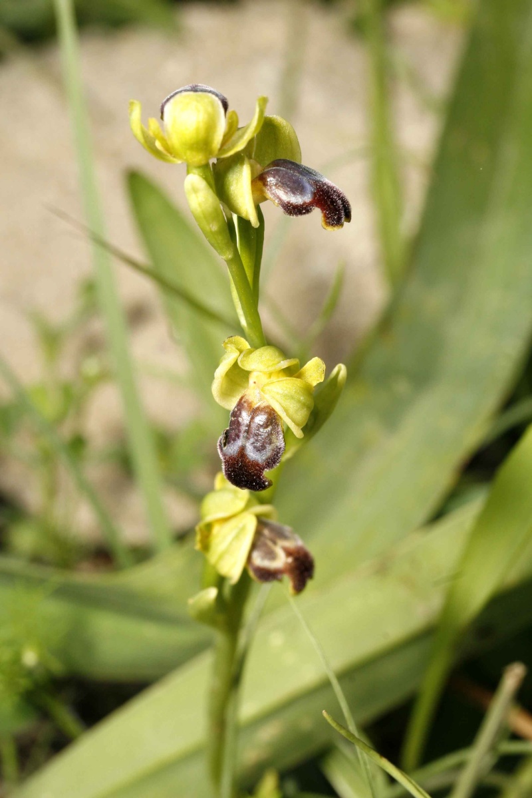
What distance separates the dark purple flower part at (251, 444) from the yellow-green flower at (260, 407) in centimetres? Return JSON. Answer: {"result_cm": 0.6}
What distance separates the yellow-green flower at (260, 407) from the camera in centimetres? Return JSON. Answer: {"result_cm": 15.0}
Need depth of the dark purple flower part at (251, 444) from the camera. (in centimetres) Return JSON. Answer: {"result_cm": 14.7}
Which of the spot at (525, 466) and the spot at (236, 151) is at the greater distance from the camera? Return JSON. Answer: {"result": "spot at (525, 466)"}
How far do you reckon the spot at (284, 150) is from the spot at (236, 151) in centimetres? Return JSON. Answer: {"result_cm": 0.9}
Give the 3D distance separating the spot at (171, 132) and the spot at (525, 466). (in centimetres) Return JSON. Answer: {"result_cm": 8.6}
distance camera the spot at (284, 150)
(in centimetres) Return JSON. Answer: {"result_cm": 15.2}
